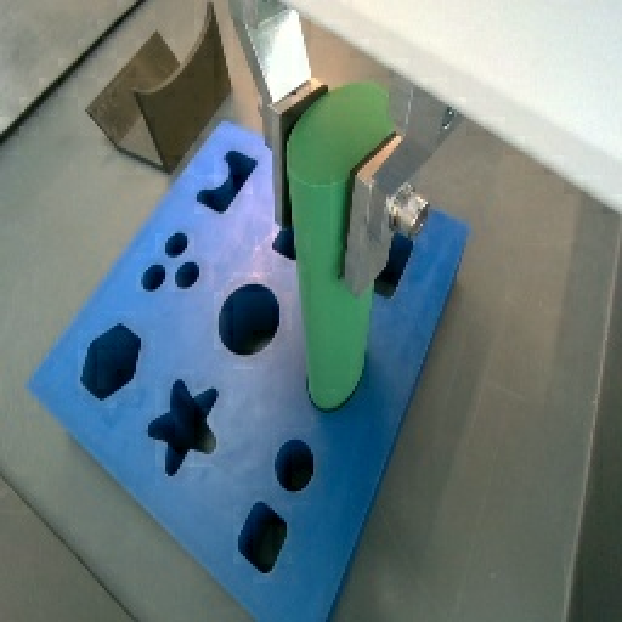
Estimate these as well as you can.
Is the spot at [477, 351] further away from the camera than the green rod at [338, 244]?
yes

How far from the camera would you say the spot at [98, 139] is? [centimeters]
44.6 cm

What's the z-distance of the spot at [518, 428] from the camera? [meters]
0.257 m

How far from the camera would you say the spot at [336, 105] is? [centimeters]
13.5 cm

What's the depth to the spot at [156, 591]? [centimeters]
24.4 cm

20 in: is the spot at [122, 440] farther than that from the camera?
no

